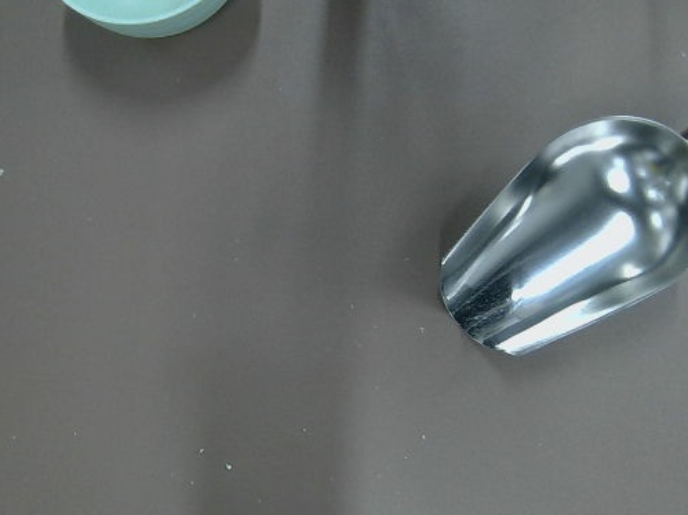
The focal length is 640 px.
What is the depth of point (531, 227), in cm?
35.2
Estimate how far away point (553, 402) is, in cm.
36.7
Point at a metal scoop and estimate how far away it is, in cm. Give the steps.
Pixel: (603, 221)
Edge pixels: (559, 137), (636, 302)
Span in pixels = sqrt((636 - 559)^2 + (302 - 137)^2) = 182 px
Real span ≈ 9.8 cm
Distance from the camera = focal length * real span / span in pixels = 640 * 9.8 / 182 = 34.5 cm
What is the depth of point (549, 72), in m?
0.39
